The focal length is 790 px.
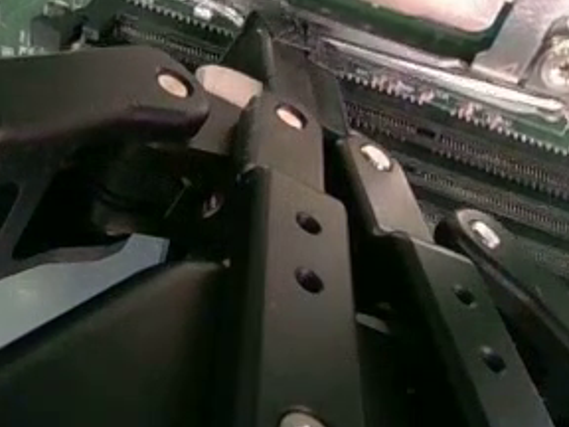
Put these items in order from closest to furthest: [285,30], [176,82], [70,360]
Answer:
1. [70,360]
2. [176,82]
3. [285,30]

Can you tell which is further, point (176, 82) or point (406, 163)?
point (406, 163)

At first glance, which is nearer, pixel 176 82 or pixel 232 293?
pixel 232 293

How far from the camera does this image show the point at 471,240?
0.391ft

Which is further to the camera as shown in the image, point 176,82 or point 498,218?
point 498,218

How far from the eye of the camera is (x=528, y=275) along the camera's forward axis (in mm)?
117

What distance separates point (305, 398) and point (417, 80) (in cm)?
10.1

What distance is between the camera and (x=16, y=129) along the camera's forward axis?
0.274 feet

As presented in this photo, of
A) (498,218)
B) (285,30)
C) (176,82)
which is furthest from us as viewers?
(498,218)

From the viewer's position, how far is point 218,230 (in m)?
0.101

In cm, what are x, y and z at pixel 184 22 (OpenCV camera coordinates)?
(-2.1, -4.0, 16.1)

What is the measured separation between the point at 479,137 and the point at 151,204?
80 mm

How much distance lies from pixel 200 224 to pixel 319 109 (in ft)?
0.106

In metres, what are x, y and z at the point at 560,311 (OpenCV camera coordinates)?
(0.037, 0.013, 0.112)

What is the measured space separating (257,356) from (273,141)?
4.6 centimetres

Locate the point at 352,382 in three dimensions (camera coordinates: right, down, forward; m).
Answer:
(0.006, 0.015, 0.074)

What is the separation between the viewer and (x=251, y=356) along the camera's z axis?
7.1cm

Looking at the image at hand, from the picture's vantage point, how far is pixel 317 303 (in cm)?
8.2

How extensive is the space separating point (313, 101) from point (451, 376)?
0.060 metres

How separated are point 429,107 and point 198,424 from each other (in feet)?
0.345

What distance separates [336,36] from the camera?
153 mm

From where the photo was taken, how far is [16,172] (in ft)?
0.285

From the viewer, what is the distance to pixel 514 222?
174mm
